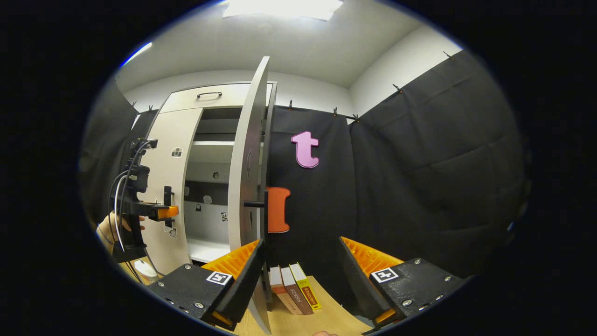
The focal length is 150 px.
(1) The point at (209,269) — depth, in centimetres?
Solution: 6.9 cm
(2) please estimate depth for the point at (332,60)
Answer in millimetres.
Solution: 1561 mm
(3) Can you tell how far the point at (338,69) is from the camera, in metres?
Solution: 1.742 m
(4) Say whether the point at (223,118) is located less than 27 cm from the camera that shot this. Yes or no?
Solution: No
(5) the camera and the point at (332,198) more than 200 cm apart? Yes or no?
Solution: No
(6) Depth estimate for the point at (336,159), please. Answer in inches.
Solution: 45.2 in
